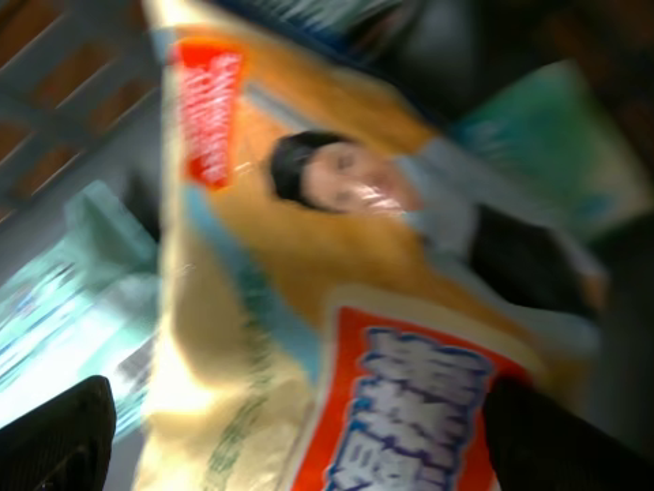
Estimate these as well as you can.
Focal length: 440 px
**Question:** Determine whether the spot at (105, 422) or the spot at (158, 115) is closer to the camera.
**Answer:** The spot at (105, 422)

**Question:** Please tell me the depth of the spot at (611, 251) as seen from the camera.
**Answer:** 148 mm

**Question:** What is the distance between the camera and the spot at (408, 59)?
**Answer:** 157 mm

**Question:** If I'm looking through this camera, how far away is the spot at (632, 298)?
**Answer:** 154 mm

**Question:** Find the depth of the spot at (527, 32).
**Answer:** 146 mm

**Question:** Tell me how far into the scene the spot at (121, 438) sits, measured from the camera.
**Answer:** 167 mm

**Question:** what's the real distance the spot at (408, 59) to the spot at (527, 32)
**Answer:** 38 mm

